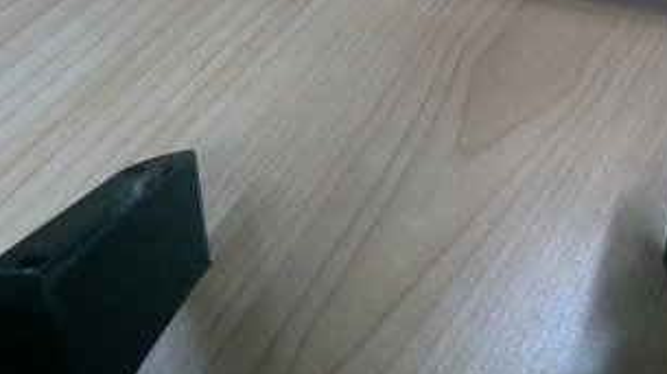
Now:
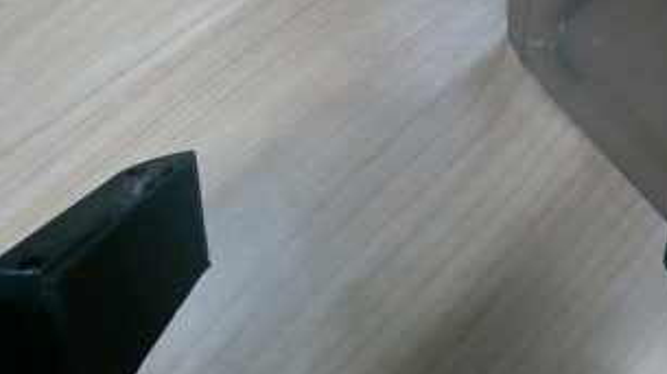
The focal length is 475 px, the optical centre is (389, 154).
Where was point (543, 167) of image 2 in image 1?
[130, 22]
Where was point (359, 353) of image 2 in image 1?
out of view
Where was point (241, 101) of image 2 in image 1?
out of view
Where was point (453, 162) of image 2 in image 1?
[24, 31]
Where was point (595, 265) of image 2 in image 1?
[174, 113]
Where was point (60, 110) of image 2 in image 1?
out of view
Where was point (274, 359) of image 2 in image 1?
out of view
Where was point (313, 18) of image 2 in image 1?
out of view
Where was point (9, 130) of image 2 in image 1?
out of view
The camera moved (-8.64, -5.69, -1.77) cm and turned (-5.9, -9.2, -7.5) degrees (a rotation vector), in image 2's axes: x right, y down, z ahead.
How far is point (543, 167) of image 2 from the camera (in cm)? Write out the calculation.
Same point in image 1: (130, 22)
Lens distortion: small
With the camera's turn undone = (130, 22) rotated by (5.9, 9.2, 7.5) degrees = (236, -49)
Parallax in x = 236 - 543 = -307 px
Pixels from centre = 236 - 389 = -153 px
Depth = (focal length × move right - pixels from centre × move ahead) / parallax = (475 × (-8.64) - (-153) × (-1.77)) / (-307) = (-4104 - 270.81) / (-307) = -4374.81 / (-307) = 14.3 cm
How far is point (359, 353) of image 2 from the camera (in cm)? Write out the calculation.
Same point in image 1: out of view, so can't triangulate
Depth by eye ≈ 13.0 cm
